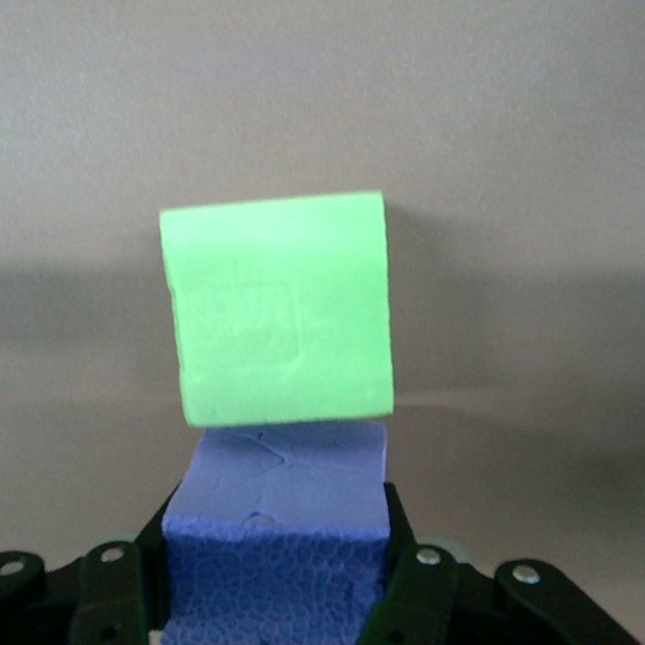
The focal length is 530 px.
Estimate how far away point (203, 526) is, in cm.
11.9
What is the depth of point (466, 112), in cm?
18.2
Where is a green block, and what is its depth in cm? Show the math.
Location: (277, 281)
Edge pixels: (270, 201), (289, 422)
Size in pixels = √((289 - 270)² + (422 - 201)²) = 222 px
Physical size ≈ 5.9 cm
Depth = focal length · physical size / size in pixels = 530 · 5.9 / 222 = 14.1 cm
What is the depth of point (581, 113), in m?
0.18
